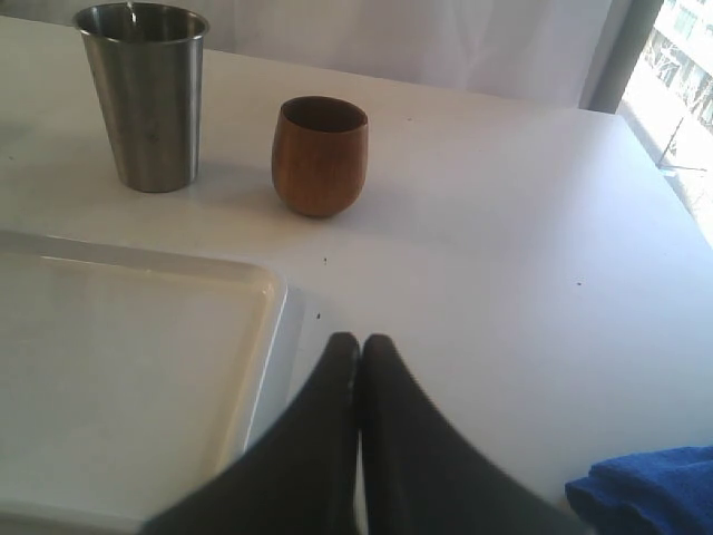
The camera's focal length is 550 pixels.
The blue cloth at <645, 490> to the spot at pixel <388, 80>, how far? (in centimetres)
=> 59.5 centimetres
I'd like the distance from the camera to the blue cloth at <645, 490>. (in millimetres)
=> 241 millimetres
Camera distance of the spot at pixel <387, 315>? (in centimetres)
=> 35.8 centimetres
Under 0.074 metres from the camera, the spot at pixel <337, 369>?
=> No
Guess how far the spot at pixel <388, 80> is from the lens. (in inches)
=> 28.9 inches
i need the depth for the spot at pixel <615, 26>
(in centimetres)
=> 73.1 centimetres
